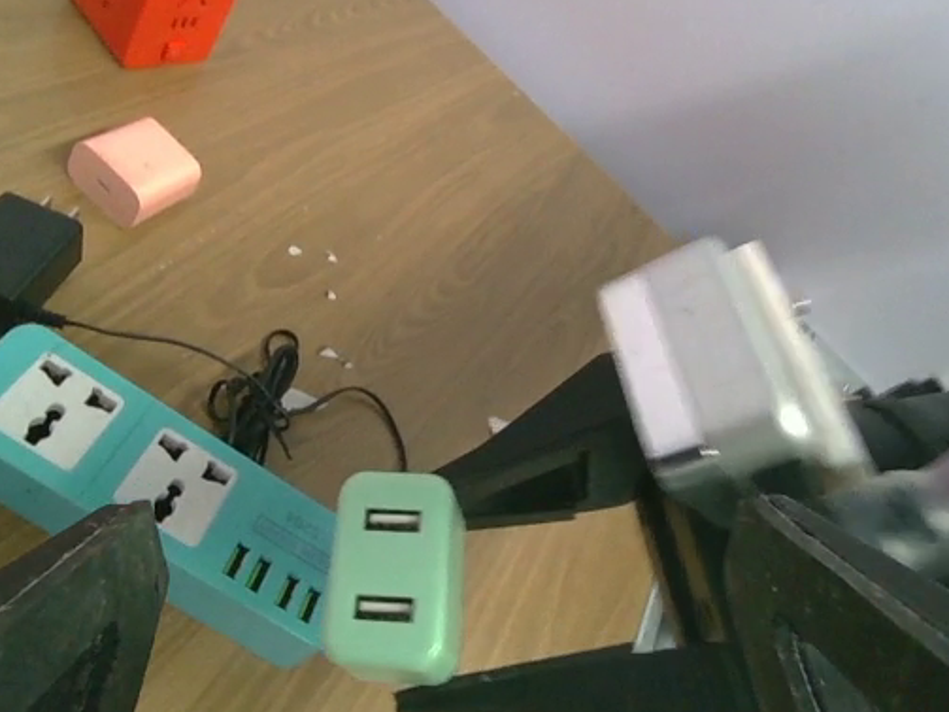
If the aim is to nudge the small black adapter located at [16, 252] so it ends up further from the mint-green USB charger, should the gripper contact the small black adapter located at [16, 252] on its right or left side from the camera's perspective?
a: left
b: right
b

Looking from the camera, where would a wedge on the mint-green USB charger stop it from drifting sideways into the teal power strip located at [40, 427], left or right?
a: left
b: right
a

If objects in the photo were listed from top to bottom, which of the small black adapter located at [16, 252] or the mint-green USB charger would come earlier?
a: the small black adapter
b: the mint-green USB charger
a

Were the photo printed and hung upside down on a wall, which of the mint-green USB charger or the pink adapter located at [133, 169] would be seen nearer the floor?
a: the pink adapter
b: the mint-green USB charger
a

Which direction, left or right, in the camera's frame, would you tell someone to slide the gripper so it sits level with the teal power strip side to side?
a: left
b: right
a

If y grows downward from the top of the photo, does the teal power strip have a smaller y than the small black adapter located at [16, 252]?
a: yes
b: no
b

